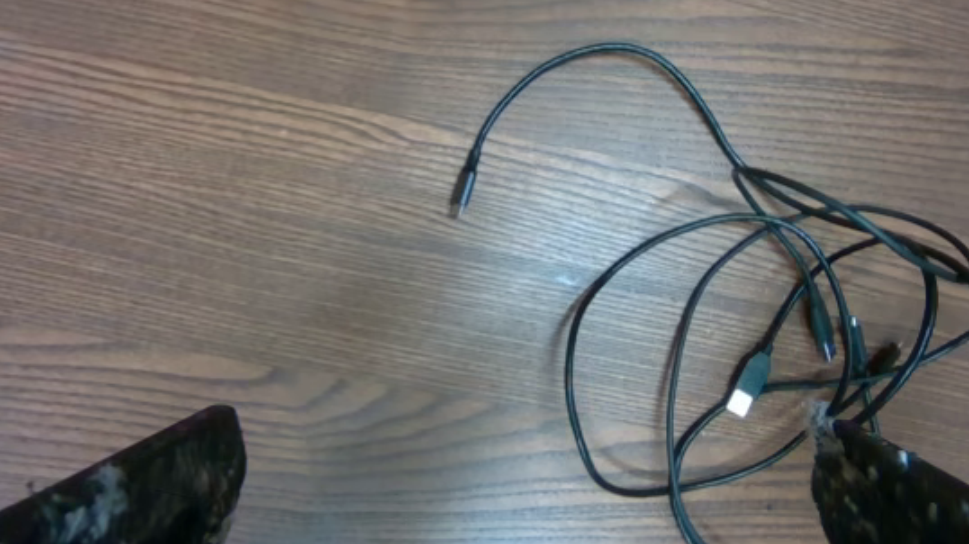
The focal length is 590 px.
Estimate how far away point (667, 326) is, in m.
0.371
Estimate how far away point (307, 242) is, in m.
0.350
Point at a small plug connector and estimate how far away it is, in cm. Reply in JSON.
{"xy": [750, 379], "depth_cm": 36.6}
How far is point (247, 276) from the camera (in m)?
0.345
